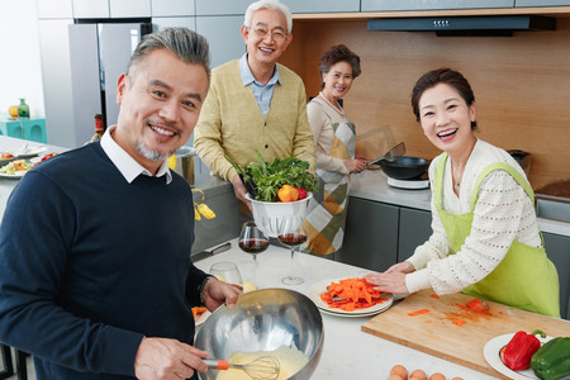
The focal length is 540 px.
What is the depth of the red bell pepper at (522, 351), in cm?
122.2
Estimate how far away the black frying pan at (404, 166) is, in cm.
303.1
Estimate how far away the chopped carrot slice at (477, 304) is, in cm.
152.4
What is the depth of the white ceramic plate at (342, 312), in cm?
150.4
